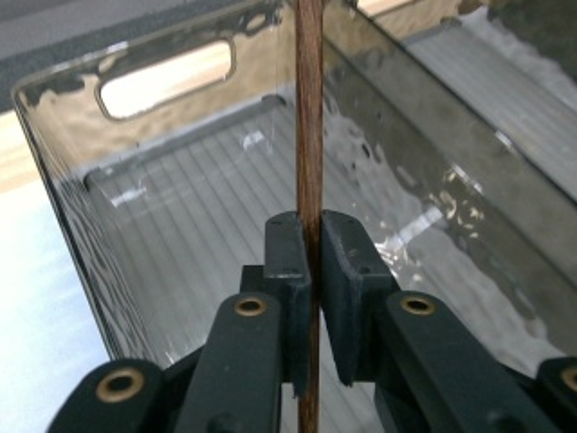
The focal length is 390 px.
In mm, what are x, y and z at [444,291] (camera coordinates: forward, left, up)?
(213, -84, -40)

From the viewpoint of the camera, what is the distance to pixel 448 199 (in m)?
0.180

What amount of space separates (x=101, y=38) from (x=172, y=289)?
1413 millimetres

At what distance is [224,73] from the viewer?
250 millimetres

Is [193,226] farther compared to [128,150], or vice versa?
[128,150]

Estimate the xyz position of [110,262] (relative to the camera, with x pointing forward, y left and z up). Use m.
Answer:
(0.202, 0.093, -0.024)

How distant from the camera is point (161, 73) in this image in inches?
8.90

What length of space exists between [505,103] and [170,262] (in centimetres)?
26.5

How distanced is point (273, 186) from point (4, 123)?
21.6cm

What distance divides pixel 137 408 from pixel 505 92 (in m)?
0.333

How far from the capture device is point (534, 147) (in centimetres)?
27.4

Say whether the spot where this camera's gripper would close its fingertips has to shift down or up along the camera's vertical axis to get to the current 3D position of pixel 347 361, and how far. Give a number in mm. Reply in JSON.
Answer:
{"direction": "down", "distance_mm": 22}

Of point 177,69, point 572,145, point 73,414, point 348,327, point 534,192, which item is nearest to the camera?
point 73,414

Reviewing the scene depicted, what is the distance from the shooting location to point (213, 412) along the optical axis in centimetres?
4.8

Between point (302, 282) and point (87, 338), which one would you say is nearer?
point (302, 282)

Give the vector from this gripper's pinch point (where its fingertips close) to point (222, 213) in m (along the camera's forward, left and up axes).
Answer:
(0.123, 0.046, 0.009)

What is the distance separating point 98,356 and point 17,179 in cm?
14.9

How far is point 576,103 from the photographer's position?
29.3 centimetres

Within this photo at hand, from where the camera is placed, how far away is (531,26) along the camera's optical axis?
12.05 inches

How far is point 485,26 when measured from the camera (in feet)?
1.091

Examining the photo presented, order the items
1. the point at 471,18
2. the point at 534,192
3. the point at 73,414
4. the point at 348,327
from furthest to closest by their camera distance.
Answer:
the point at 471,18 → the point at 534,192 → the point at 348,327 → the point at 73,414

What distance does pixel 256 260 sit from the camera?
222 millimetres

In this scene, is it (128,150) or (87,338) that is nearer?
(87,338)

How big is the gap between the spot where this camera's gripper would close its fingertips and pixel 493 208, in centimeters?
8.9

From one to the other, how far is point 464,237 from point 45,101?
0.710 ft

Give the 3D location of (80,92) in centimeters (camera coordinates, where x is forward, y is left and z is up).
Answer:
(20.6, 11.2, 6.6)

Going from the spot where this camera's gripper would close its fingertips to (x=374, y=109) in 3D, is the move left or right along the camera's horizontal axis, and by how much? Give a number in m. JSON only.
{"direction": "right", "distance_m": 0.037}
